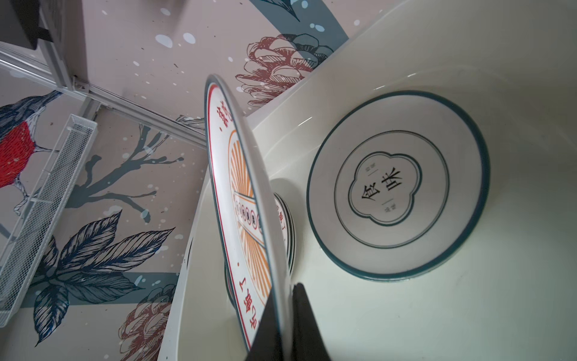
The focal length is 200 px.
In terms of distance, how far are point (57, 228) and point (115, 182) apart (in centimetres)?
16.4

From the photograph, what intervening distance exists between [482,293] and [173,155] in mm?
829

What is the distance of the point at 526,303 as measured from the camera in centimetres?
13.0

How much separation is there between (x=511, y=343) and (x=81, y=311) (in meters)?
0.86

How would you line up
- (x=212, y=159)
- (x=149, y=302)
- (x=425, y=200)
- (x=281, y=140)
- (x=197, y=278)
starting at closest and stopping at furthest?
(x=425, y=200) → (x=212, y=159) → (x=281, y=140) → (x=197, y=278) → (x=149, y=302)

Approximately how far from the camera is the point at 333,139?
0.27 m

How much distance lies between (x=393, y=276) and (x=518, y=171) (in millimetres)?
117

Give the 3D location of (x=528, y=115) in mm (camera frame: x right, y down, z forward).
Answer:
(183, -44, 154)

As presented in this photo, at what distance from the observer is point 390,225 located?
0.621ft

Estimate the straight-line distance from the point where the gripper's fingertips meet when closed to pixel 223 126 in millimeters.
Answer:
111

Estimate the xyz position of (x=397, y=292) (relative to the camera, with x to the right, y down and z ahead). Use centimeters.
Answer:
(10.0, 9.9, 18.5)

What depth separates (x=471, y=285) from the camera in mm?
151

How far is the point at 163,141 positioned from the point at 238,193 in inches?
27.71

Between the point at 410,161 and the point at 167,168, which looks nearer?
the point at 410,161

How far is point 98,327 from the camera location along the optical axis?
0.57 meters

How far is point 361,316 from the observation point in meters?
0.20

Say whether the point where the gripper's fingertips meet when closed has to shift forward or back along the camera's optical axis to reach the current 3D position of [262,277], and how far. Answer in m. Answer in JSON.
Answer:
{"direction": "forward", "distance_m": 0.061}

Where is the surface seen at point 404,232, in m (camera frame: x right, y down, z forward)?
(0.102, 0.045, 0.177)

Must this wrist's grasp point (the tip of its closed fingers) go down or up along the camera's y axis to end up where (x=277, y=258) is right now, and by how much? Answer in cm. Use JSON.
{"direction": "up", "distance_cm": 2.6}

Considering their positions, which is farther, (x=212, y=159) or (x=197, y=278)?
(x=197, y=278)

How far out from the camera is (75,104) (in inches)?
23.07

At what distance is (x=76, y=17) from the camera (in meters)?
0.40

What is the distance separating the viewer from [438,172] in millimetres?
170

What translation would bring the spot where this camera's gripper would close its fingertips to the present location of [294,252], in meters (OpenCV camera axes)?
(0.011, 0.048, 0.191)

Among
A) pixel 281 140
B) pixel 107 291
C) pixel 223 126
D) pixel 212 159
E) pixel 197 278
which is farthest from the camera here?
pixel 107 291

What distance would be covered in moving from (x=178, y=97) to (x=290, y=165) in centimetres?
44.9
